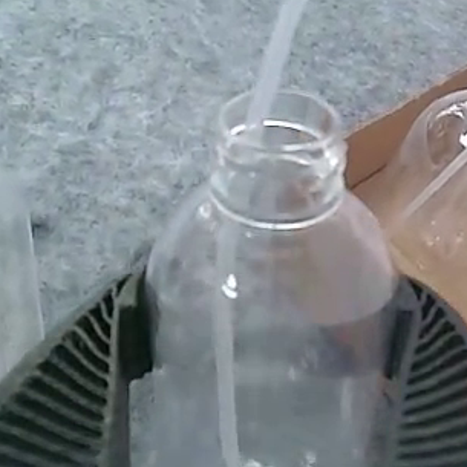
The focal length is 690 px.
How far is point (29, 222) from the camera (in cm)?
24.2
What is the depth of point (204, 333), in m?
0.117
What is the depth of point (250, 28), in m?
0.348
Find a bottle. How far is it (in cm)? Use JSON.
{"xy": [271, 334], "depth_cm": 11.6}
